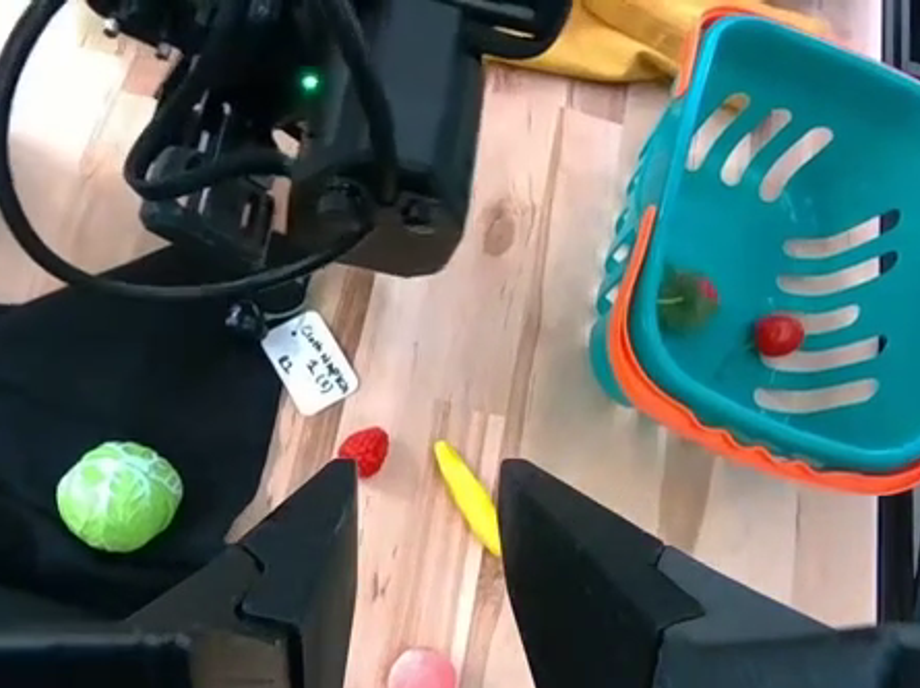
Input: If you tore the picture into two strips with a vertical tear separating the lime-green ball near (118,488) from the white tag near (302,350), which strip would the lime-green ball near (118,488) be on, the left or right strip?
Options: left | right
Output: left
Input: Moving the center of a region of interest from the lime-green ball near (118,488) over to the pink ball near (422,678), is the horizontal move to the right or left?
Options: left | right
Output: right
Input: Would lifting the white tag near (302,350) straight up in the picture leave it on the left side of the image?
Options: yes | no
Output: yes
